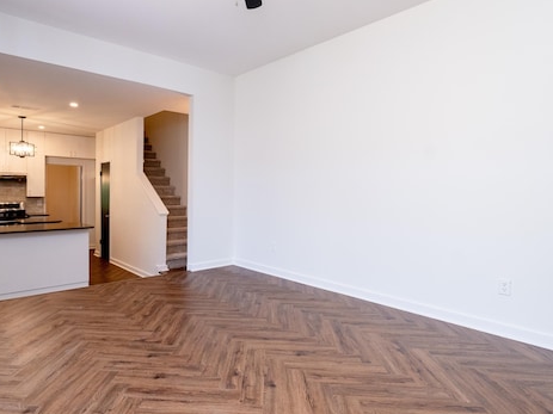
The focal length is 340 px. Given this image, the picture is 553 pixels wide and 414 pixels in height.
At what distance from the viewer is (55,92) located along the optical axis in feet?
14.3

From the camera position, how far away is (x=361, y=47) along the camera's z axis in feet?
12.7

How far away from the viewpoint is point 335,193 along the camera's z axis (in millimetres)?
4194

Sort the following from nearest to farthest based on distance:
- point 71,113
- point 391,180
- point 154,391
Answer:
1. point 154,391
2. point 391,180
3. point 71,113

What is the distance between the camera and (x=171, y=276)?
4.67 meters

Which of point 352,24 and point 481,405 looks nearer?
point 481,405

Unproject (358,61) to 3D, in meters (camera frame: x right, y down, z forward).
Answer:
(0.90, -1.63, 3.90)

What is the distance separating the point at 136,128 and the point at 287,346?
16.2 feet

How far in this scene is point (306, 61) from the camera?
440cm

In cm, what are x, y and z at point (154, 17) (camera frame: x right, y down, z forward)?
(-124, -193, 330)

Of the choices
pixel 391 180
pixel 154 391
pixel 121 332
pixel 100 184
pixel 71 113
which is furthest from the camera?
pixel 100 184

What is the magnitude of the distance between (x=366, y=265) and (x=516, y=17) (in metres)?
2.57

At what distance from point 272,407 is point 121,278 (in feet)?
15.9

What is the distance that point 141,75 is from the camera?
415 centimetres

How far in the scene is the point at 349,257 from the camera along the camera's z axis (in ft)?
13.4

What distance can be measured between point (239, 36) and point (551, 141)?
10.1 feet

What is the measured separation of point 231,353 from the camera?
2.57 m

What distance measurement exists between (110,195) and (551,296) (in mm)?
6965

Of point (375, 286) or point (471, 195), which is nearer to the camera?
point (471, 195)

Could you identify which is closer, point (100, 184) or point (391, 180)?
point (391, 180)

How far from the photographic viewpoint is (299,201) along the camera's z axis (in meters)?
4.55

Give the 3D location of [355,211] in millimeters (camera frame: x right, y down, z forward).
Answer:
(866, 47, 4014)

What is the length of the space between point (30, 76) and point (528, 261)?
536 cm
